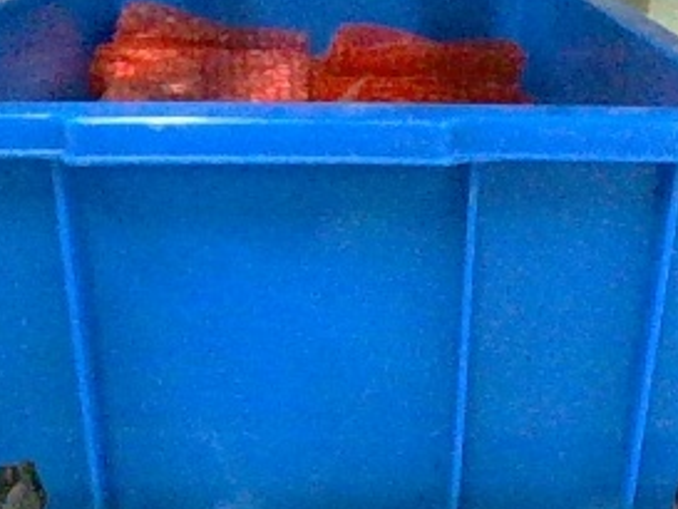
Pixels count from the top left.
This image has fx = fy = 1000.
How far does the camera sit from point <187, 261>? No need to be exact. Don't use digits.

Thirty-three centimetres.

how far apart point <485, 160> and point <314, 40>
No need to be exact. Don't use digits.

Forty-eight centimetres.

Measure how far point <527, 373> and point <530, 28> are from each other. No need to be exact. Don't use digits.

Forty-two centimetres.

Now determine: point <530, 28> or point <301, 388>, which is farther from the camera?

Point <530, 28>.

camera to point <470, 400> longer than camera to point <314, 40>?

No.

